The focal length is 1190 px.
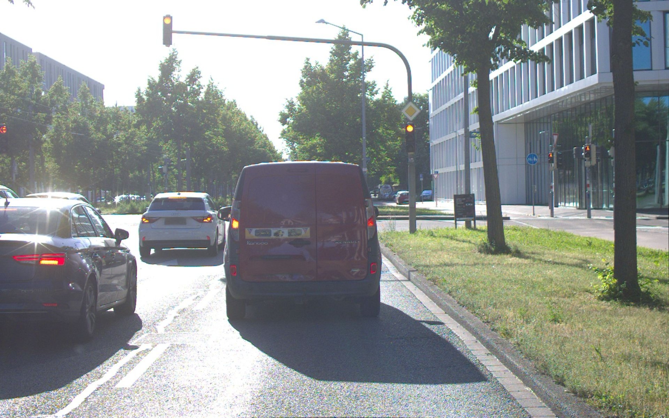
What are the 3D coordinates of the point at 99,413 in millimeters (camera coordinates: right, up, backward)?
(-1577, -1405, -8095)

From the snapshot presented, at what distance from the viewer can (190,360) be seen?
10540 millimetres

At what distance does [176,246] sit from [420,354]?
51.6ft

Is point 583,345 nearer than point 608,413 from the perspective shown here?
No

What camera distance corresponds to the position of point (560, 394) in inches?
323

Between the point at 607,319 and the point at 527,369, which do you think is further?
the point at 607,319

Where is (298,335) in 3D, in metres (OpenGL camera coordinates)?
(-0.34, -1.33, -12.17)

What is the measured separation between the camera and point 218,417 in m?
7.96

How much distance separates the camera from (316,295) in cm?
1283

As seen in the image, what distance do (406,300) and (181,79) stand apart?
6449cm

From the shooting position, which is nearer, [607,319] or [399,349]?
[399,349]

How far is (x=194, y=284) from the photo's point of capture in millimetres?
19262

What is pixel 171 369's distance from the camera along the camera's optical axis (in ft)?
33.1

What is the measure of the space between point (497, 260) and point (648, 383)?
13.7 m

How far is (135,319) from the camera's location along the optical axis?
546 inches

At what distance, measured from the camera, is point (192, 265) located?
23.8 m

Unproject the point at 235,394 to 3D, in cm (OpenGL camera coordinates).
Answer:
(-72, -139, -878)

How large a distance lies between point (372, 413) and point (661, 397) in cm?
188

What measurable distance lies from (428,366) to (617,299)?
15.3 ft

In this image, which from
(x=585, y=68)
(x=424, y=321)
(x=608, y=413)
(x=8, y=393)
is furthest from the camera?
(x=585, y=68)

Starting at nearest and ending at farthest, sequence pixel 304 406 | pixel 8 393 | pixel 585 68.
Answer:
pixel 304 406
pixel 8 393
pixel 585 68

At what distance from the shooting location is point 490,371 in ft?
32.2

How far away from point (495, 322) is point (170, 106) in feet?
219
